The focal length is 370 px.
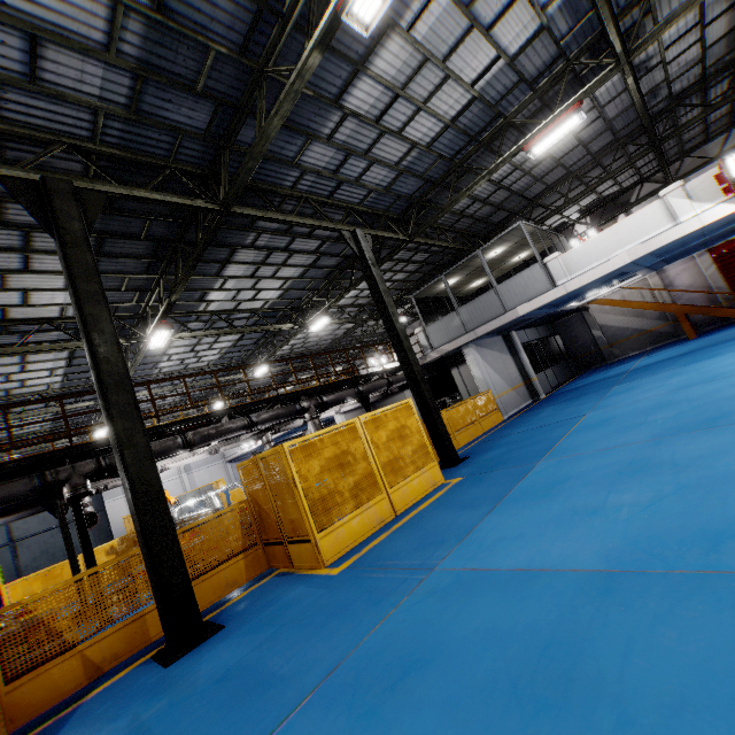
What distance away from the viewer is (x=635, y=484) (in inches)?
189

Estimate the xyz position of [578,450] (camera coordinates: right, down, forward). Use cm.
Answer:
(418, 165, 729)

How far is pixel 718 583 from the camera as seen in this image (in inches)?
105

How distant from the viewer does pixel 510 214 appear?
1848 cm

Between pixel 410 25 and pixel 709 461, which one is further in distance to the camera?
pixel 410 25

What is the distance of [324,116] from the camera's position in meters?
8.82

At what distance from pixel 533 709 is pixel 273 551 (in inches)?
244

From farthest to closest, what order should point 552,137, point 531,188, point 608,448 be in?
point 531,188, point 552,137, point 608,448

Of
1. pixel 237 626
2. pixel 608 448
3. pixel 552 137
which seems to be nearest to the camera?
pixel 237 626

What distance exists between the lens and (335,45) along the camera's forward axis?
24.0 feet

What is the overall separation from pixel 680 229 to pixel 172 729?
52.2 ft

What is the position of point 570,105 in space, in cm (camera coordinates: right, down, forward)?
(561, -726, 1017)

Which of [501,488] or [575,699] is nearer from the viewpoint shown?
[575,699]

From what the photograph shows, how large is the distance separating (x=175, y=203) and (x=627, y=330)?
2498 cm

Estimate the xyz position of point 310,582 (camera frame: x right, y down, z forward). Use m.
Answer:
(-0.91, 3.47, 5.91)

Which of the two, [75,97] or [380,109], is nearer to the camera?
[75,97]

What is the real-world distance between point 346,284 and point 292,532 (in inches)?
566

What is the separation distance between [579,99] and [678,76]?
20.8ft

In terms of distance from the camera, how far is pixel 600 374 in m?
18.9

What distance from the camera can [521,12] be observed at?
8.17 metres

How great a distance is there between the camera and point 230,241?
12.1m

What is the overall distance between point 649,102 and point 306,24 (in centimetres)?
1397

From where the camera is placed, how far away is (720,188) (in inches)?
420
